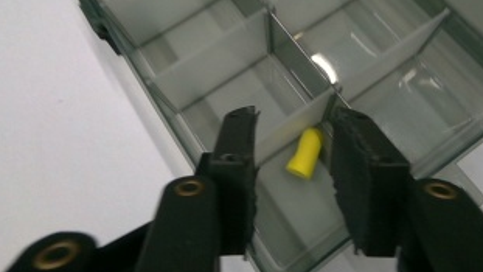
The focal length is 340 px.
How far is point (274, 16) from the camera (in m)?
0.149
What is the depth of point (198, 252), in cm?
5.4
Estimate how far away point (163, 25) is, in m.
0.194
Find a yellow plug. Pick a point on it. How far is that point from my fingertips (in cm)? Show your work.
Where the fingertips would meet: pixel (287, 128), depth ≈ 11.2 cm
Yellow plug: pixel (300, 167), depth ≈ 15.6 cm
Ahead = object depth - fingertip depth = 15.6 - 11.2 = 4.4 cm
Right of the fingertips ≈ 1.0 cm
Down from the fingertips ≈ 2.0 cm
Total distance = √(ahead² + right² + down²) = √(4.4² + 1.0² + 2.0²) = 4.9 cm
